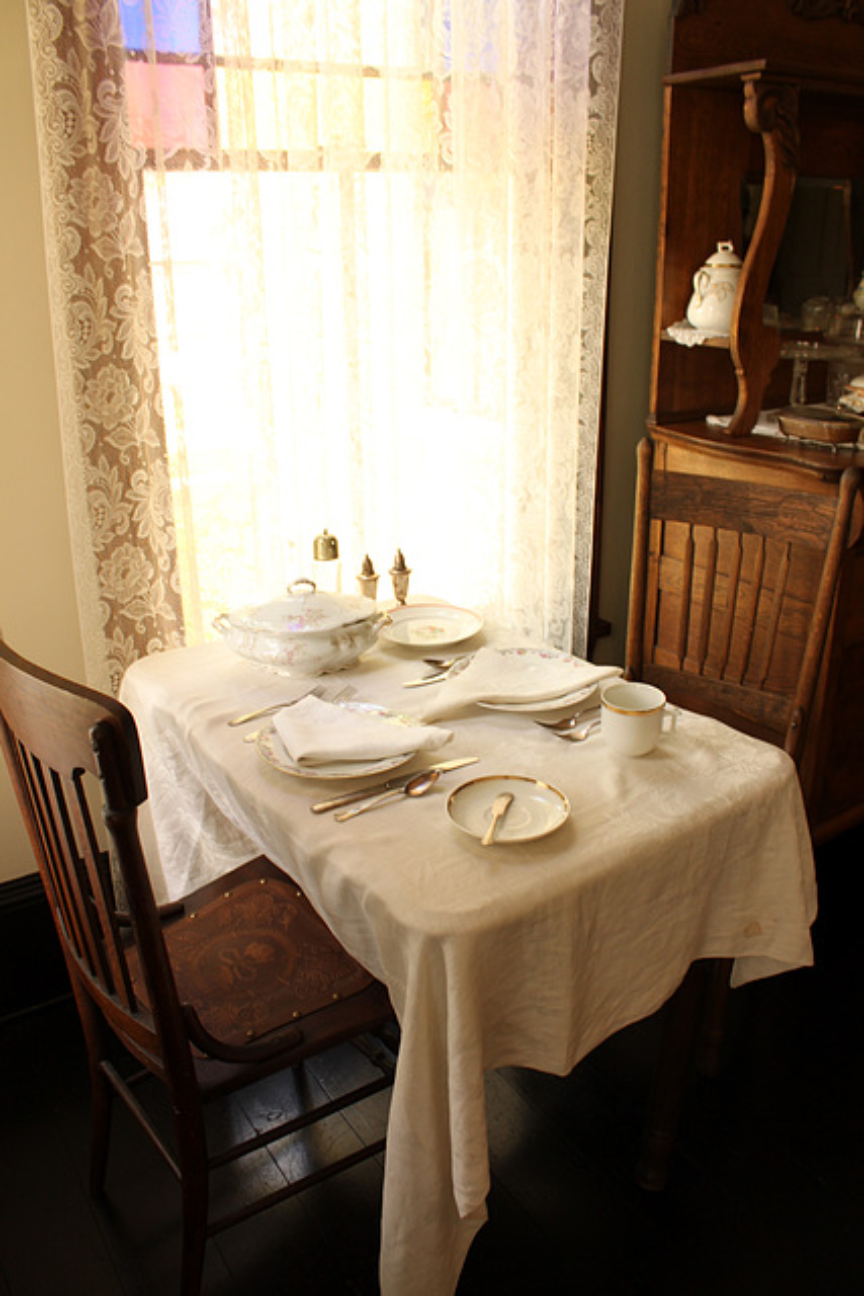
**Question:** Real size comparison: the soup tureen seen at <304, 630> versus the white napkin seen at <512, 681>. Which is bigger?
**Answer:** white napkin

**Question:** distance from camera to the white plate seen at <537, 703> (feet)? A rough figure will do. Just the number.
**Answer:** 8

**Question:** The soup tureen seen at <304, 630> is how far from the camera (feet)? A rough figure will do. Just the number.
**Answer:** 8

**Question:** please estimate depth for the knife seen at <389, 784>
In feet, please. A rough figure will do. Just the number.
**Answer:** 7

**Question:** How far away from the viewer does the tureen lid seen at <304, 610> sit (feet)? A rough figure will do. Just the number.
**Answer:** 8

